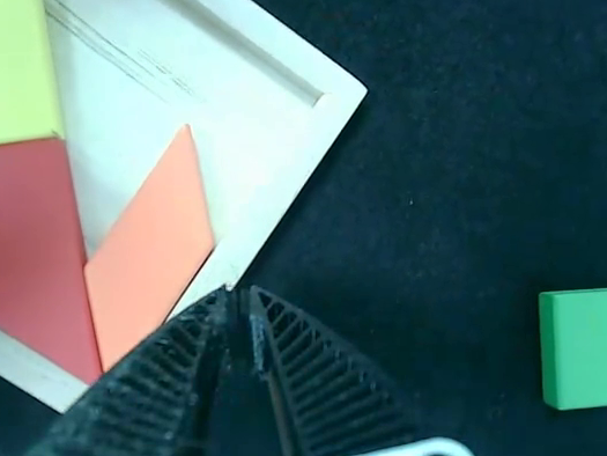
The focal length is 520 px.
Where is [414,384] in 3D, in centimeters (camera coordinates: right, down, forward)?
(3.4, 4.8, 16.4)

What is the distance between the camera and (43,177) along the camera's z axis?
143mm

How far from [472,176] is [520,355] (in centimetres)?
5.9

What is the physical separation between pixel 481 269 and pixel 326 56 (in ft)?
0.273

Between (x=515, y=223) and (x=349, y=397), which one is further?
(x=515, y=223)

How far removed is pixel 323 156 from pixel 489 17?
0.242 ft

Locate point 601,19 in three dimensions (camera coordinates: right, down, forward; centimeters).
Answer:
(10.1, -7.1, 18.4)

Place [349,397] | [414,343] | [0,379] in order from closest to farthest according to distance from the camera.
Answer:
[349,397] < [0,379] < [414,343]

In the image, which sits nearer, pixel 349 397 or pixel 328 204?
pixel 349 397

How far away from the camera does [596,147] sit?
0.181m

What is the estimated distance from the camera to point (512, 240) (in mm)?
173

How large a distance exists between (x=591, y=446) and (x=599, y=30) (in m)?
0.138

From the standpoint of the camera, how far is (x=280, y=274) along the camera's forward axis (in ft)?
0.519

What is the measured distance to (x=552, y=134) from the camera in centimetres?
17.8

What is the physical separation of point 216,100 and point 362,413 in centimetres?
10.3

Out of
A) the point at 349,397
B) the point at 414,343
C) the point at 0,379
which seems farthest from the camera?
the point at 414,343

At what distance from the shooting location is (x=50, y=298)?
14.2 centimetres

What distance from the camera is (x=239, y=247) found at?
15.4 cm

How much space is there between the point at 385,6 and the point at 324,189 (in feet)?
0.203

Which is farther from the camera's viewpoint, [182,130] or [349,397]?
[182,130]

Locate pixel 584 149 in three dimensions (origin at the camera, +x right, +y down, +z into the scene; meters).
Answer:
(0.093, -0.026, 0.180)

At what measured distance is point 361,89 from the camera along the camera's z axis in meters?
0.163

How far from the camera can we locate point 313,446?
8.3 cm
